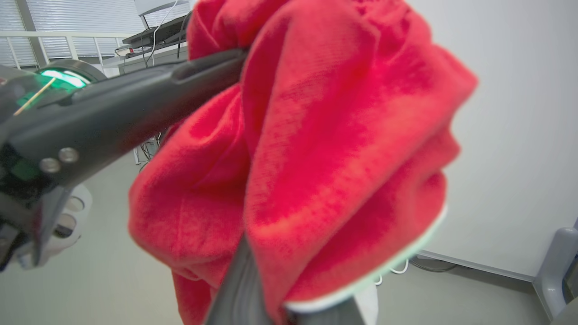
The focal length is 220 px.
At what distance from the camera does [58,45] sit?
1.64 meters

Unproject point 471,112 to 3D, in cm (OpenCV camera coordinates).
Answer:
(41.5, -11.2, 48.1)

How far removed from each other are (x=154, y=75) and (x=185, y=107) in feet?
0.05

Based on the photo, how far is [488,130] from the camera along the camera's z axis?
0.48 metres

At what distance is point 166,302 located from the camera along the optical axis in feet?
2.18

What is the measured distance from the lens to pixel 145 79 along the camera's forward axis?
0.08m

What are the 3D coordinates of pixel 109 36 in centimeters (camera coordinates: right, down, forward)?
(-155.6, -110.7, 188.0)

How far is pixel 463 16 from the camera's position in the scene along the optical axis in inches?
16.86

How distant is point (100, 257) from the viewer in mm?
884

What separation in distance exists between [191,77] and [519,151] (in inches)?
26.26

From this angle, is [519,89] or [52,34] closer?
[519,89]

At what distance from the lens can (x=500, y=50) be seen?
1.372 ft

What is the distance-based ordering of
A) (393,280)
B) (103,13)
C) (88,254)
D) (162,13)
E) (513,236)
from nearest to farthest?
(513,236) → (393,280) → (88,254) → (162,13) → (103,13)

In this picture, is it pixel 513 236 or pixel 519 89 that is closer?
pixel 519 89

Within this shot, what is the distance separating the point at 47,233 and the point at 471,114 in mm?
663

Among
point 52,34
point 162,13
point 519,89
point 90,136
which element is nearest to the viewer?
point 90,136

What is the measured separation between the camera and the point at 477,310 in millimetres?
550

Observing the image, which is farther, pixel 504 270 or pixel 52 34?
pixel 52 34

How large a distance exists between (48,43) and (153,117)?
252.6 cm

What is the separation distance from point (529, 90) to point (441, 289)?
55.4 cm

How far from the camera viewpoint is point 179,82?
76mm

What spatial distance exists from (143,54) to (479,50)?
4.552 ft

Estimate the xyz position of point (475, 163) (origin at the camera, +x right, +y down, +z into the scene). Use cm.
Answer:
(45.1, 0.4, 51.2)
